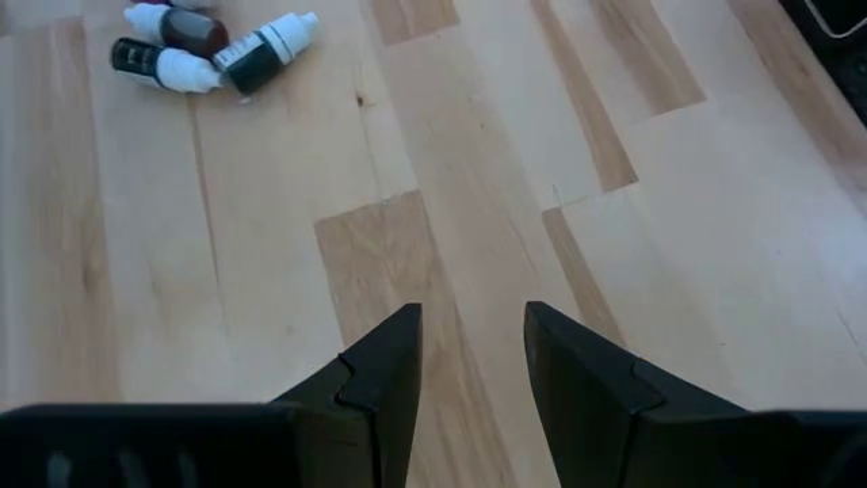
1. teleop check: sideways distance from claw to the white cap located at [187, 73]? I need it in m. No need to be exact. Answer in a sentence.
Seen from the wrist camera, the white cap located at [187, 73] is offset from the fingertips by 0.12 metres left.
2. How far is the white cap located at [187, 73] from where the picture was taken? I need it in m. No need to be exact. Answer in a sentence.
From where the picture was taken, the white cap located at [187, 73] is about 0.19 metres away.
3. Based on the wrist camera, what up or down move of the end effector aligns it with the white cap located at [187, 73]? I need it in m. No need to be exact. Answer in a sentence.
In the tool frame, the white cap located at [187, 73]'s up/down displacement from the approach line is 0.06 metres up.
